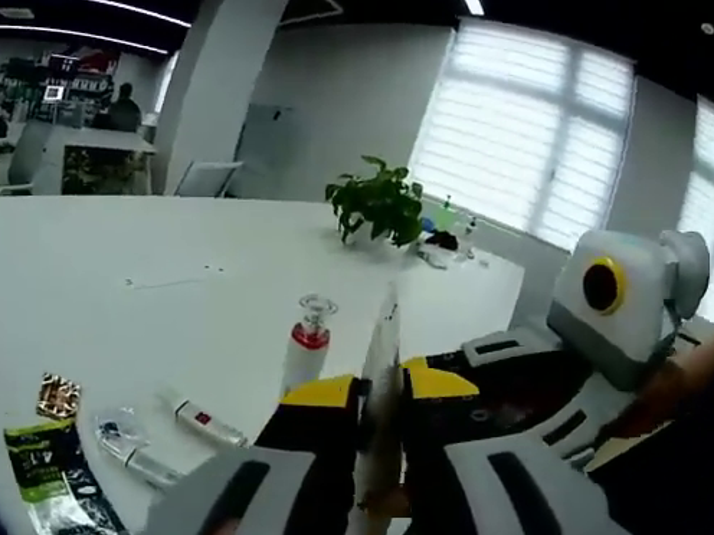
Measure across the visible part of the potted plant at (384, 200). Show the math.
Actual span ≈ 37.3 cm
Edges: (325, 197), (421, 203)
Span in the image = √((421 − 325)² + (203 − 197)²) = 96 px
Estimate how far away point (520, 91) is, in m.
2.209
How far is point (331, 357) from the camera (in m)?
0.491
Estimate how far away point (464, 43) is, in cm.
241.6
